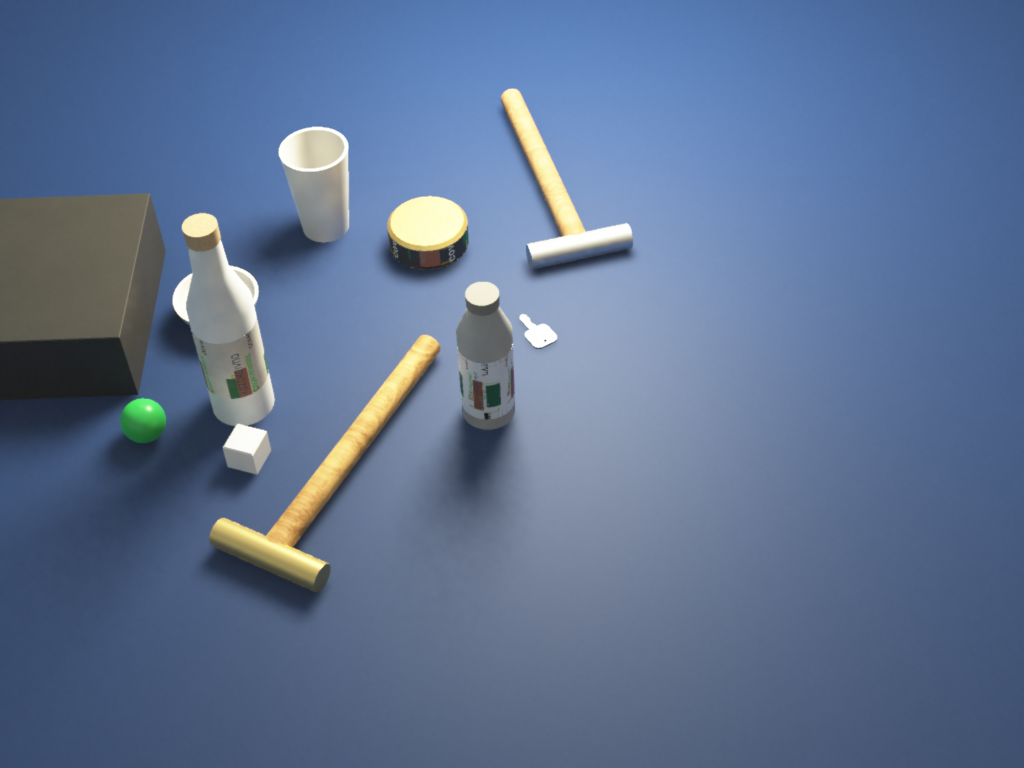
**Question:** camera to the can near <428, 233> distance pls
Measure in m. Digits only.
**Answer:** 1.52

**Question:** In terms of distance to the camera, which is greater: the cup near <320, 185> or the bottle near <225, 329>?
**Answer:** cup

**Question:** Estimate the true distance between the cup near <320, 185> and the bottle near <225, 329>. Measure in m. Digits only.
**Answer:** 0.26

